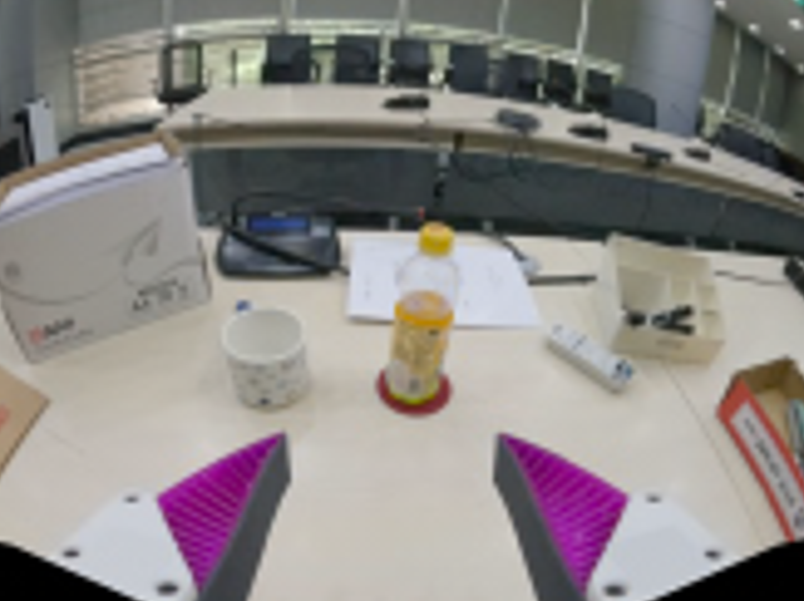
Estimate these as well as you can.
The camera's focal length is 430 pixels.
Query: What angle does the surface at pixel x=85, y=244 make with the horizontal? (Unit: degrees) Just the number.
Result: 90
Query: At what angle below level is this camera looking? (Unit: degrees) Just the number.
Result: 36
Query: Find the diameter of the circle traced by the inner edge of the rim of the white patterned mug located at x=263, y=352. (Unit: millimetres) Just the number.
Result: 85
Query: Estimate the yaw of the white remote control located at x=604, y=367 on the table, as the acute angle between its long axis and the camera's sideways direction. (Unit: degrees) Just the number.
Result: 48
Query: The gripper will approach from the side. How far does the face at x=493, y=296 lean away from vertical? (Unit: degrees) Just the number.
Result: 88
